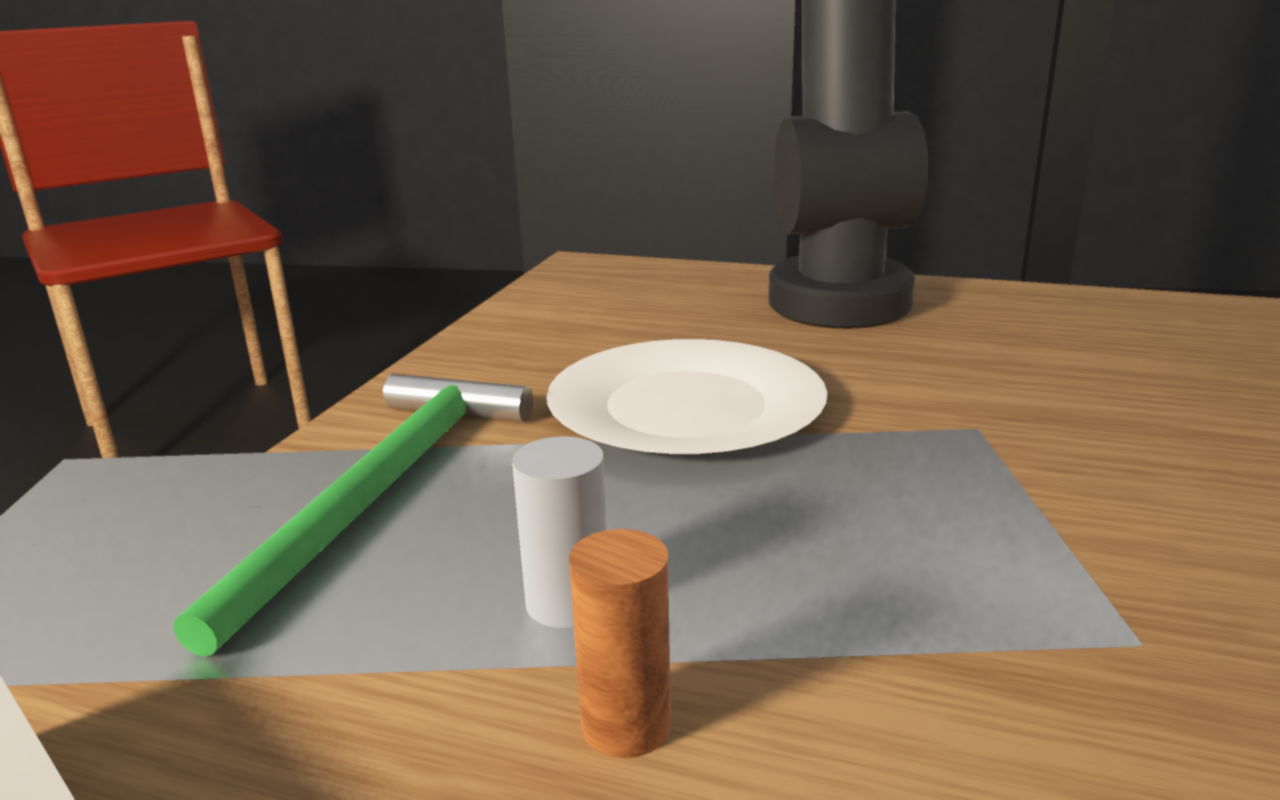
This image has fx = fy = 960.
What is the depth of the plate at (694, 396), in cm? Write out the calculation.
Physical size ≈ 20.5 cm
Endpoints: (547, 396), (826, 396)
Apparent size = 826 - 547 = 279 px
Distance from the camera = focal length * physical size / apparent size = 960 * 20.5 / 279 = 70.5 cm
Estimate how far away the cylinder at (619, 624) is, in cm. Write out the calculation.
Physical size ≈ 9.7 cm
Endpoints: (617, 529), (624, 757)
Apparent size = sqrt((624 - 617)^2 + (757 - 529)^2) = 228 px
Distance from the camera = focal length * physical size / apparent size = 960 * 9.7 / 228 = 40.8 cm
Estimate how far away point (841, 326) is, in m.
0.865
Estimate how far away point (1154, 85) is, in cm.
267.5
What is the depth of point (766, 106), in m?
1.976
